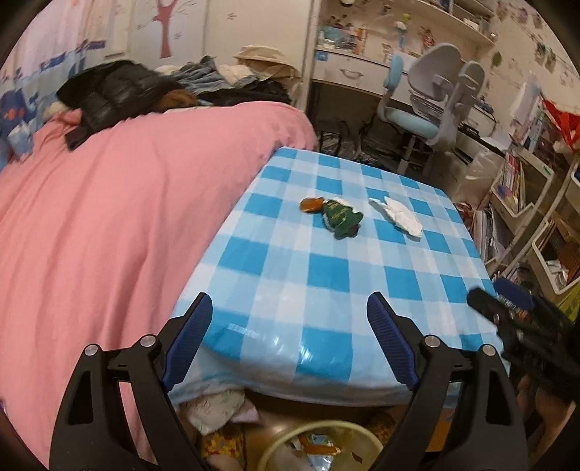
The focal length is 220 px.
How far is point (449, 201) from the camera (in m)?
0.480
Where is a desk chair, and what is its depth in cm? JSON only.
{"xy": [428, 105], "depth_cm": 71.7}
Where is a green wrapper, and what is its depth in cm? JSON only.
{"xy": [342, 218], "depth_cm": 32.7}
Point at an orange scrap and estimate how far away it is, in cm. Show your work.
Pixel: (311, 204)
Opposite edges: (299, 205), (323, 205)
Span in pixels = 323 - 299 = 24 px
Physical span ≈ 3.8 cm
Distance = focal length · physical span / span in pixels = 220 · 3.8 / 24 = 34.8 cm
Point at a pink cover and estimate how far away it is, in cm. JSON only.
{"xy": [127, 217], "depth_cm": 23.8}
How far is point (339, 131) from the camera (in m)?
1.503
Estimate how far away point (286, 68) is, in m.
0.856
